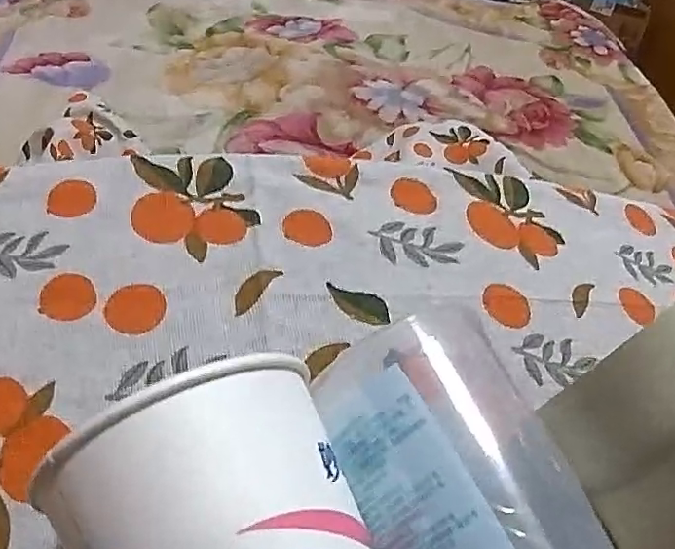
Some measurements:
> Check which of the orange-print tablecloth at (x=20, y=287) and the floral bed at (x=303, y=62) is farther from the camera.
Out of the orange-print tablecloth at (x=20, y=287) and the floral bed at (x=303, y=62), the one further from the camera is the floral bed.
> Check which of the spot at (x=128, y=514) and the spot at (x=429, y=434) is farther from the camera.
Out of the spot at (x=128, y=514) and the spot at (x=429, y=434), the one further from the camera is the spot at (x=429, y=434).
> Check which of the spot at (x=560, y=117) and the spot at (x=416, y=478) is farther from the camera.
Out of the spot at (x=560, y=117) and the spot at (x=416, y=478), the one further from the camera is the spot at (x=560, y=117).
